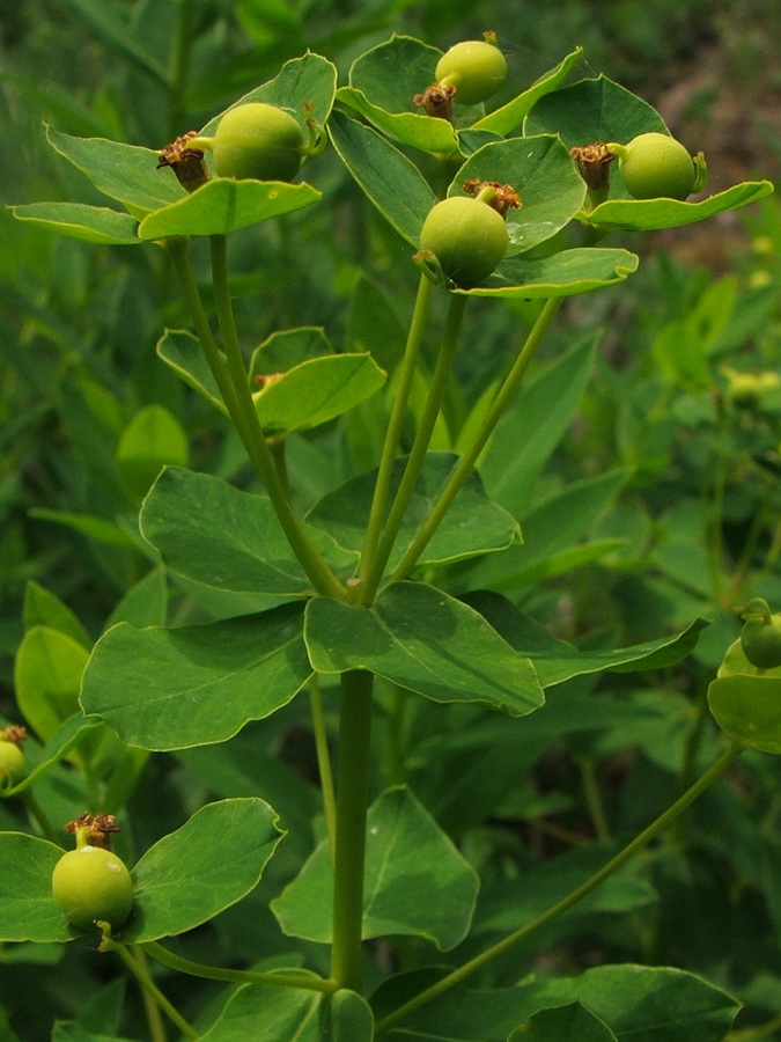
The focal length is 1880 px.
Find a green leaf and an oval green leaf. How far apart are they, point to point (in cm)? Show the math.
Green leaf: pixel (572, 658), depth: about 11.8 cm
Oval green leaf: pixel (424, 647), depth: about 11.4 cm
Difference across the image: about 0.9 cm
Depth difference = 11.8 - 11.4 = 0.4 cm
Distance = sqrt(difference across the image^2 + depth difference^2) = sqrt(0.9^2 + 0.4^2) = 1.0 cm
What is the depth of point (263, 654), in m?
0.119
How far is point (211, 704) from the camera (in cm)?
11.5
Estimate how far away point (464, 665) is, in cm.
11.4
